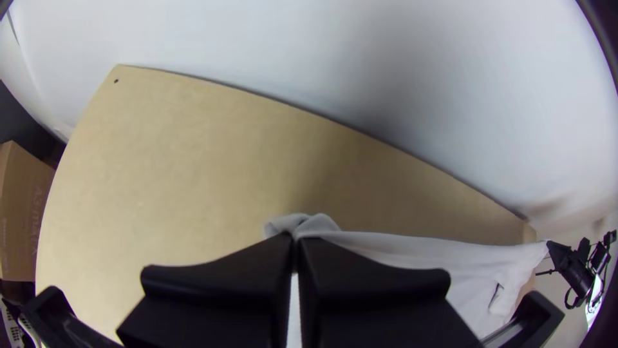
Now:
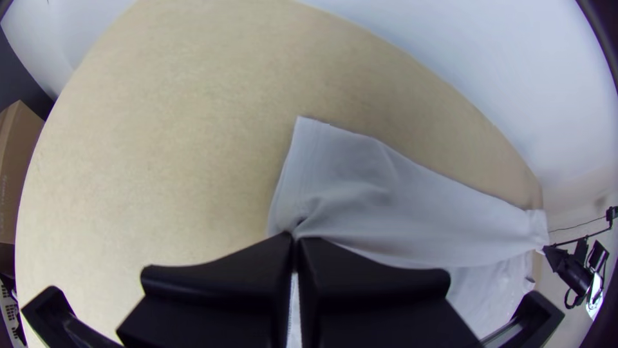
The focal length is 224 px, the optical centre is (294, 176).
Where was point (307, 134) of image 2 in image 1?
hidden
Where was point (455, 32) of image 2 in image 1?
[461, 120]
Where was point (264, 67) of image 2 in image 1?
[222, 229]
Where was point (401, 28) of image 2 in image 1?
[396, 118]
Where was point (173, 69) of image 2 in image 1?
[134, 231]
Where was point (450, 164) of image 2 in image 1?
hidden
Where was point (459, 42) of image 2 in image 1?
[464, 129]
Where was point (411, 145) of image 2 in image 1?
hidden
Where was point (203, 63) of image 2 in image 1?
[161, 225]
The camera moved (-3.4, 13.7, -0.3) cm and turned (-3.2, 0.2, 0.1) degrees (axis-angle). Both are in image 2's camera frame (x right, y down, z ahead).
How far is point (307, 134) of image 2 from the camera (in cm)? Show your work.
Same point in image 1: hidden, so can't triangulate
Estimated depth ≈ 17.8 cm
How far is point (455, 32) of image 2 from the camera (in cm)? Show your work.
Same point in image 1: (461, 120)
Lens distortion: too large to triangulate
Estimated depth ≈ 21.7 cm
